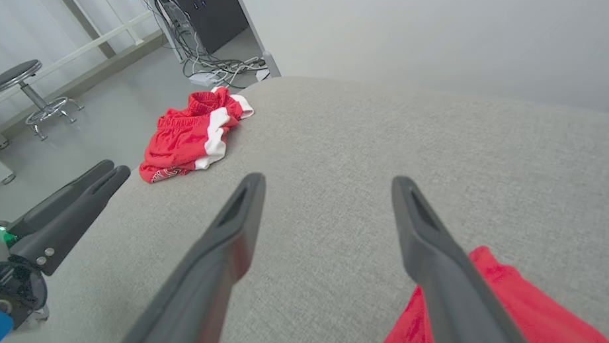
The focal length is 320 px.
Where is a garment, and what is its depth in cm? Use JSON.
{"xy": [185, 147], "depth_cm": 42.4}
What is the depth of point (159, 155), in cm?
45.7
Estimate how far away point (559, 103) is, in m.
0.571
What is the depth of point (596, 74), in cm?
50.7
